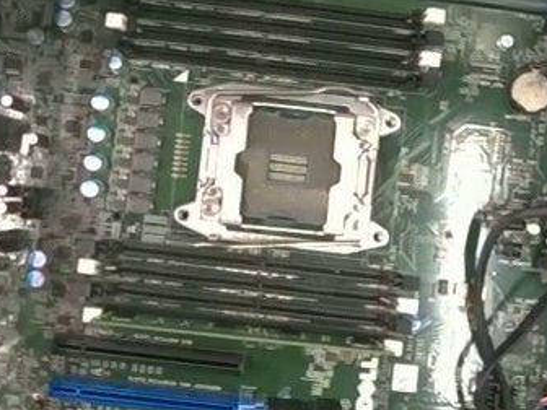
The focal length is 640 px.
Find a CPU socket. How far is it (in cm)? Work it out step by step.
Pixel: (288, 157)
Endpoints: (201, 162), (375, 173)
Apparent size = sqrt((375 - 201)^2 + (173 - 162)^2) = 174 px
Physical size ≈ 8.4 cm
Distance from the camera = focal length * physical size / apparent size = 640 * 8.4 / 174 = 30.9 cm
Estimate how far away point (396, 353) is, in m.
0.308
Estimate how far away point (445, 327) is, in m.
0.310
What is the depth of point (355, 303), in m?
0.308
